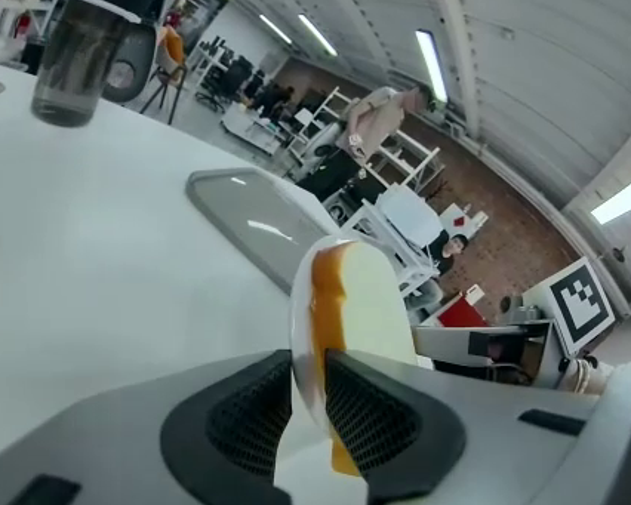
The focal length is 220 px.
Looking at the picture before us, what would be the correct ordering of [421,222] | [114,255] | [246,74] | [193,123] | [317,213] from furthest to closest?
[246,74] > [193,123] > [421,222] > [317,213] > [114,255]

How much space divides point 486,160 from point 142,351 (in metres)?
4.356

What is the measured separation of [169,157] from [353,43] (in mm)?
5350

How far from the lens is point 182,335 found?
0.144 m

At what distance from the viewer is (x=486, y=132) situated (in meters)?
2.909

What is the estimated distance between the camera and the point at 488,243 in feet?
9.768

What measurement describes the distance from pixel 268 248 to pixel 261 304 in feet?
0.307

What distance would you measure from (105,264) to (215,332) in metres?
0.099

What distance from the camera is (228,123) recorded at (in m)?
3.072

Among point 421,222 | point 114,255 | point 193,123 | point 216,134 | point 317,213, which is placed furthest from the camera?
point 216,134

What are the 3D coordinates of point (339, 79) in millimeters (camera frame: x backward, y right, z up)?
(-4240, 575, 3914)

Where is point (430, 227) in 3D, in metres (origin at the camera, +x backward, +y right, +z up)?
(-1.496, 0.819, 0.173)

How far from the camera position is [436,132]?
357.2 cm

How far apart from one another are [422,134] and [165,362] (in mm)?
4758

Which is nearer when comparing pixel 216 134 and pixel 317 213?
pixel 317 213

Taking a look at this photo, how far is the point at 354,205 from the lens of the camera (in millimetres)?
3724

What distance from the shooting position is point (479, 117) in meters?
2.767

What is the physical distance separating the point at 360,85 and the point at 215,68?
3186 mm

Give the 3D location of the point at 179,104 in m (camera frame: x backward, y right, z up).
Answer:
(-2.560, -1.975, 2.139)

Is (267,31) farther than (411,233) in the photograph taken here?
Yes

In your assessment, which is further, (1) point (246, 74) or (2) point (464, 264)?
(1) point (246, 74)

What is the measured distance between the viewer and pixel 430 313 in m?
3.015

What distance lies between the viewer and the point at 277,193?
0.457m
